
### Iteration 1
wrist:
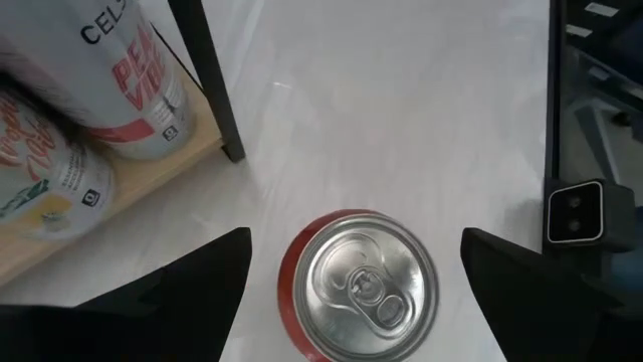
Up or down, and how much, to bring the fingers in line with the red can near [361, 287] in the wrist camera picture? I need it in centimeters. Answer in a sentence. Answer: To bring the jaws onto the red can near [361, 287] vertically in the wrist view, the gripper should travel 1.6 centimetres down.

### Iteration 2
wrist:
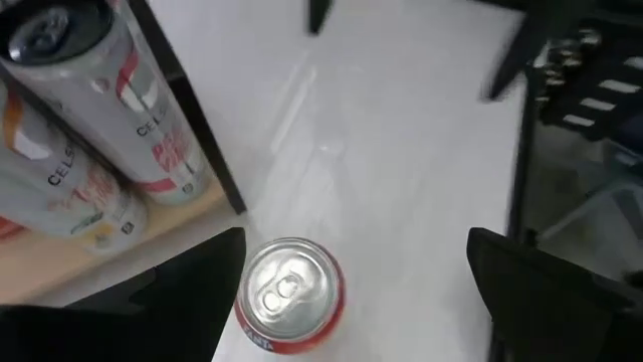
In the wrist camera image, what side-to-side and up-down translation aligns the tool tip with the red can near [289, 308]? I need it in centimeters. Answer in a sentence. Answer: You point straight at the red can near [289, 308] after moving 2.8 centimetres to the left and 6.2 centimetres down.
